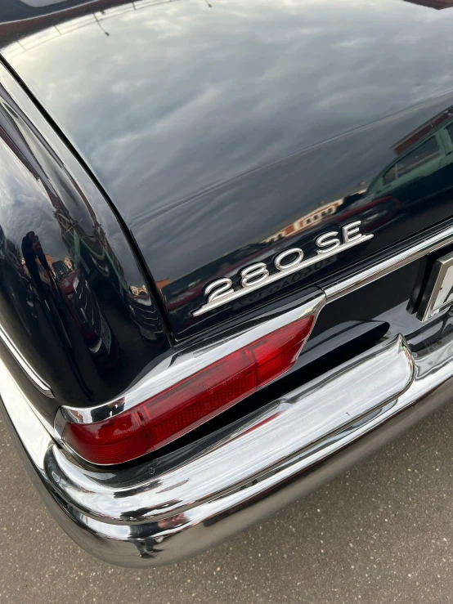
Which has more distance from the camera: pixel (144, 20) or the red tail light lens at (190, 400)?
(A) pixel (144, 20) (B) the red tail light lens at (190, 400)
(A) pixel (144, 20)
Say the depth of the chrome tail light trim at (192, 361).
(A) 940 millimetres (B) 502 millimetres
(A) 940 millimetres
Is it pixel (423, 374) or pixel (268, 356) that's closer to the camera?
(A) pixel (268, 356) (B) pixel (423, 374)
(A) pixel (268, 356)
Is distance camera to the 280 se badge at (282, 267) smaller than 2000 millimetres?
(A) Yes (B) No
(A) Yes
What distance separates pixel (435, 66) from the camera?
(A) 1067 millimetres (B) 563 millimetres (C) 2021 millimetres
(A) 1067 millimetres
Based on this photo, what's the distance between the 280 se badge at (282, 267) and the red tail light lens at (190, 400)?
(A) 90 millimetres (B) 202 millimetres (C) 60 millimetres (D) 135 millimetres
(B) 202 millimetres
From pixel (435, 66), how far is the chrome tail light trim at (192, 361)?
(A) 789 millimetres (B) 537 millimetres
(B) 537 millimetres
